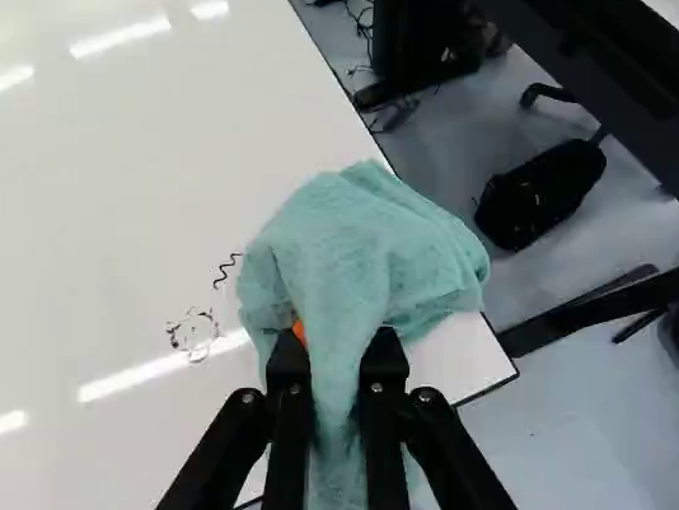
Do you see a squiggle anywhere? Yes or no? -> yes
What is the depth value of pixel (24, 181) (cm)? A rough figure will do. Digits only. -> 27
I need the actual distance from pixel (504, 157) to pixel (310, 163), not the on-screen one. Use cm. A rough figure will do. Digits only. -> 121
